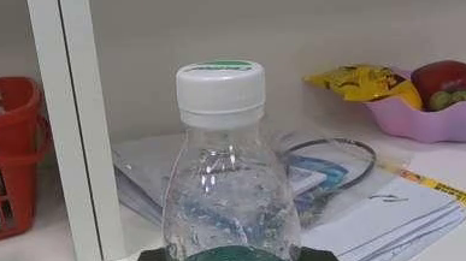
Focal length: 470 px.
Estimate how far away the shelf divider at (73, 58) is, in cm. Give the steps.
True size ~ 3.7 cm
Edges: (39, 65), (97, 54)
Size in pixels = sqrt((97 - 39)**2 + (65 - 54)**2) = 59 px
Distance = focal length * true size / size in pixels = 470 * 3.7 / 59 = 29.5 cm
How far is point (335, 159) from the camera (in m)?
0.464
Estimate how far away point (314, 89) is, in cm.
65.2
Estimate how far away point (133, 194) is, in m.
0.445
